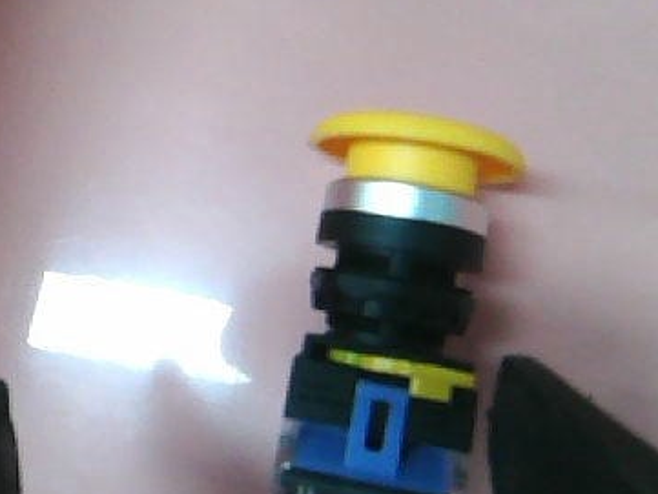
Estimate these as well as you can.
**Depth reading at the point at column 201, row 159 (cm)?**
approx. 18.3 cm

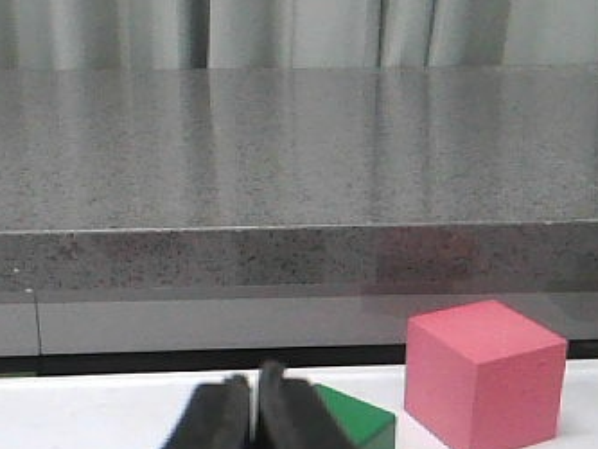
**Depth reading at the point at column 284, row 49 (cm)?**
approx. 114.9 cm

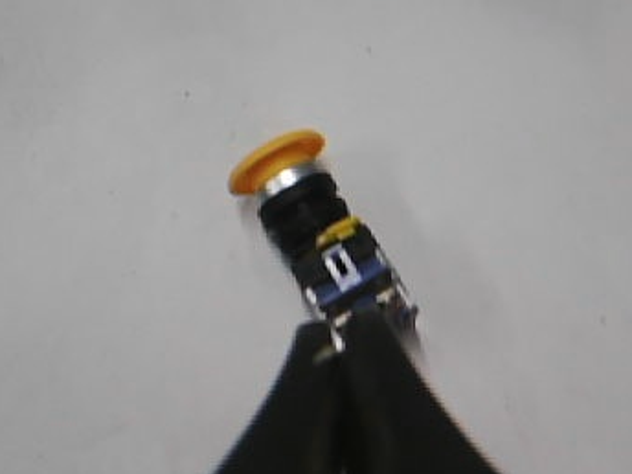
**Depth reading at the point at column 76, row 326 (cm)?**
approx. 32.8 cm

